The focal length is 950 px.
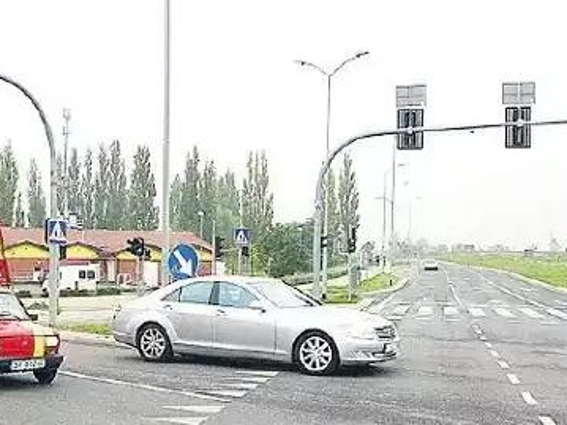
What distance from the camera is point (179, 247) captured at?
807 inches

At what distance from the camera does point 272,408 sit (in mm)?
11283

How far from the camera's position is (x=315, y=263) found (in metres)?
27.1

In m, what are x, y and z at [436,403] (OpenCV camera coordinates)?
(1.87, 2.34, 11.92)

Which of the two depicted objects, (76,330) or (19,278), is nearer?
(76,330)

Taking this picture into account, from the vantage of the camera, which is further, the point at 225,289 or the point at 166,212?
the point at 166,212

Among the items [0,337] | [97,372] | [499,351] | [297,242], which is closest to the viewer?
[0,337]

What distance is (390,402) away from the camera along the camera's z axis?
11997mm

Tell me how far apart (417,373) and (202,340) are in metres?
3.51

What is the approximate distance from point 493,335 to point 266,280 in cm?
1076

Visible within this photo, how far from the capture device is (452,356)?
18636 mm

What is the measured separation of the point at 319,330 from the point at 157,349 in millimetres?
3171

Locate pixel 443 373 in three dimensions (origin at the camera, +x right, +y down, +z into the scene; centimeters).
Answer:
(251, 254, 1537)

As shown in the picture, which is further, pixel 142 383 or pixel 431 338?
pixel 431 338

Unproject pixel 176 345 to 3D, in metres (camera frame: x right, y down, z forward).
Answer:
(-1.82, 2.25, 16.12)

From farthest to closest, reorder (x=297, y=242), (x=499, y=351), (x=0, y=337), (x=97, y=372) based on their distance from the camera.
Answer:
(x=297, y=242) > (x=499, y=351) > (x=97, y=372) > (x=0, y=337)

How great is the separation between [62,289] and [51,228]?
111 ft

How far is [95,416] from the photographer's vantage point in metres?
10.5

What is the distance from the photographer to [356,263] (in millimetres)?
55057

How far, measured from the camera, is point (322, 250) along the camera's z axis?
32530 millimetres

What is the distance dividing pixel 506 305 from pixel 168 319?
2971cm

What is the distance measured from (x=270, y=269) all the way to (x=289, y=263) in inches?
49.9

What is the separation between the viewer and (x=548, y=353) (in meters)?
20.2
